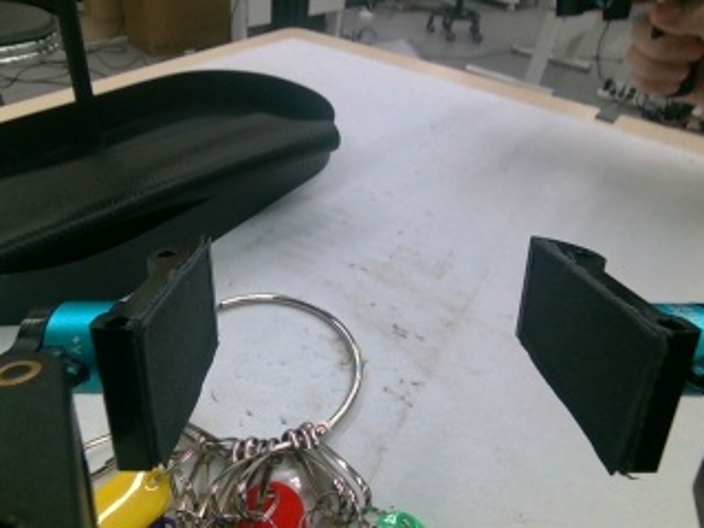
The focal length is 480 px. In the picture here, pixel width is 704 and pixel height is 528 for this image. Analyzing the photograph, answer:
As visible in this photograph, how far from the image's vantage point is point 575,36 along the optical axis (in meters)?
2.792

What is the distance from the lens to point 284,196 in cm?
31.5

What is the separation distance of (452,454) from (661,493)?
0.261 ft

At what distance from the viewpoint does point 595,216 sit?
34.4cm

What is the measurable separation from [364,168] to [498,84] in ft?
0.935

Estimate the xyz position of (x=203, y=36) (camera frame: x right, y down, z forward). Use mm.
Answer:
(-794, -1215, 2496)

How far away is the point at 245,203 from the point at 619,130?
399mm

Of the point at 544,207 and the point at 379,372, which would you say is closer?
the point at 379,372

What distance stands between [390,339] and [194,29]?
2.691m

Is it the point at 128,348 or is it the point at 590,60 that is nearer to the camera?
the point at 128,348

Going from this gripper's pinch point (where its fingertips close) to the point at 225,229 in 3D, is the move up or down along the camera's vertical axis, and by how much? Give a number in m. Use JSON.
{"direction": "up", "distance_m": 0.027}

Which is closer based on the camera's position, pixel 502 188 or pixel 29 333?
pixel 29 333

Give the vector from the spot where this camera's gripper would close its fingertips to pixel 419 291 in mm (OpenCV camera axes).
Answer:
(32, 7, 144)

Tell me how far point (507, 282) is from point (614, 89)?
2.875 meters

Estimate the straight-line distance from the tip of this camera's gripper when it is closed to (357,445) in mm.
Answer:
93

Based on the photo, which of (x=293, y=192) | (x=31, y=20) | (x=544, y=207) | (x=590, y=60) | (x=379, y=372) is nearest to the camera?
(x=379, y=372)

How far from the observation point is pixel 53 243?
0.658ft

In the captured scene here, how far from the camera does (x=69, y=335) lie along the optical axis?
0.076m

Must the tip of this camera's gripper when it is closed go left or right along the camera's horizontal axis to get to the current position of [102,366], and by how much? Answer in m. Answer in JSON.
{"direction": "left", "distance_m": 0.040}

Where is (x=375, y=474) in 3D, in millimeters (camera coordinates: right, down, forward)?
(8, 77, 175)

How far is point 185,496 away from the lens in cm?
15.0

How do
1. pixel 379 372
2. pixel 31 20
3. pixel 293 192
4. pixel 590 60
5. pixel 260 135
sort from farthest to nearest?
1. pixel 590 60
2. pixel 31 20
3. pixel 293 192
4. pixel 260 135
5. pixel 379 372

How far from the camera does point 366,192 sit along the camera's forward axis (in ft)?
1.084

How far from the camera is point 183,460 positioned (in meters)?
0.163

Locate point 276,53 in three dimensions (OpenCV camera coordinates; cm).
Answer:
(-8.9, -24.4, 54.9)

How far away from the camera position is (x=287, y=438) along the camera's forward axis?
0.176 m

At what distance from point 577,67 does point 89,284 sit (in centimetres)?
337.4
